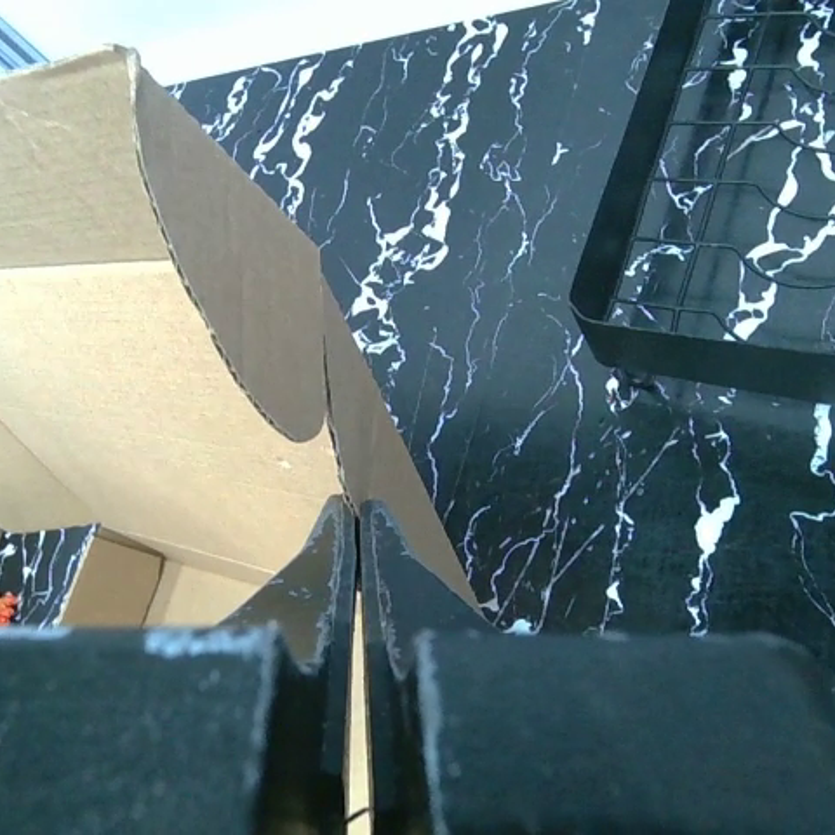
Q1. Once the photo is flipped top to bottom, which side of the frame holds the black tray at (x=738, y=94), left or right?
A1. right

Q2. From the middle of the image, which direction, right or left, should a sideways sweep go so that it meets the black tray at (x=738, y=94) on its way to the border?
A2. right

